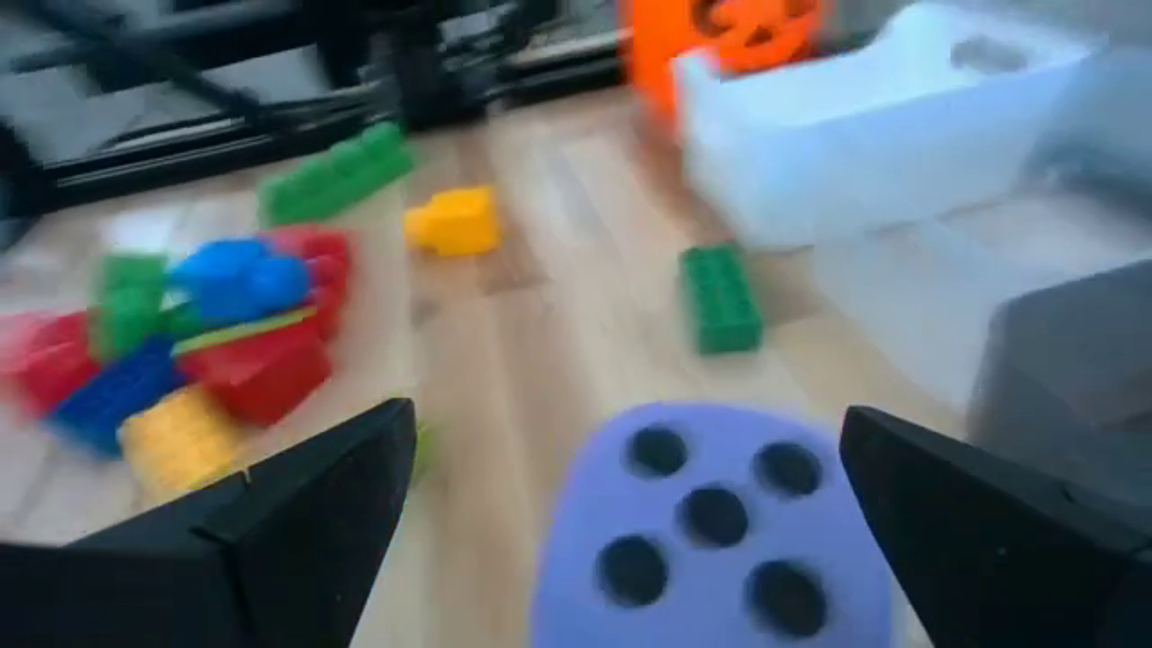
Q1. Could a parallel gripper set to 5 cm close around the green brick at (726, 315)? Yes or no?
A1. yes

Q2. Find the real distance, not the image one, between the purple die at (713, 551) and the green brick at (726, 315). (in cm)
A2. 16.3 cm

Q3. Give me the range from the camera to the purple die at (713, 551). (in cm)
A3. 13.6 cm

